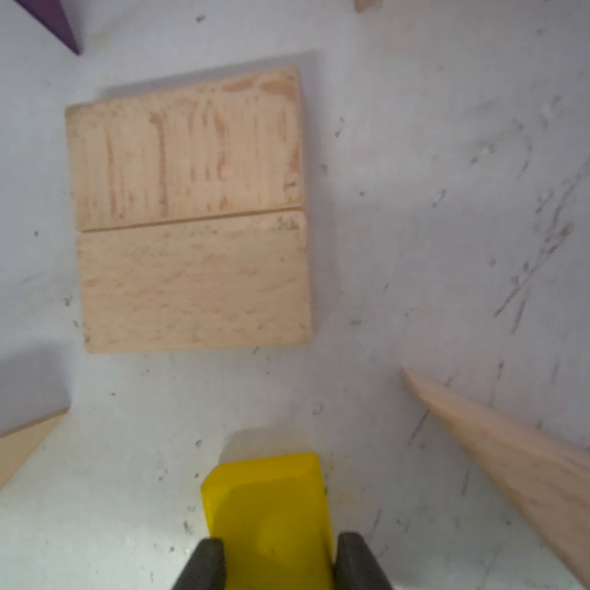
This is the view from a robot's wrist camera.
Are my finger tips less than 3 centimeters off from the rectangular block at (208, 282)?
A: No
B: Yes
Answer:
A
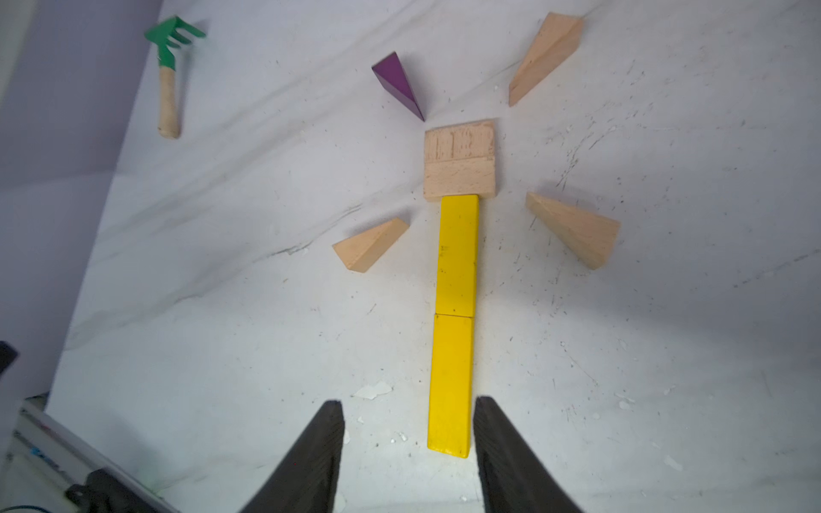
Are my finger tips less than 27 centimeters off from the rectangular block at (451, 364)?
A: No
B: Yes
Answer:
B
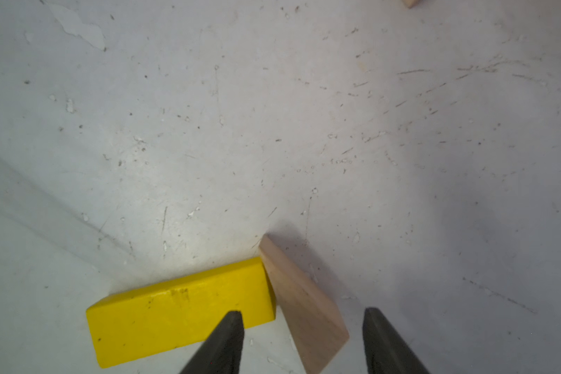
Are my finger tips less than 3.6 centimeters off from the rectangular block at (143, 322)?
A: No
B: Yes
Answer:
A
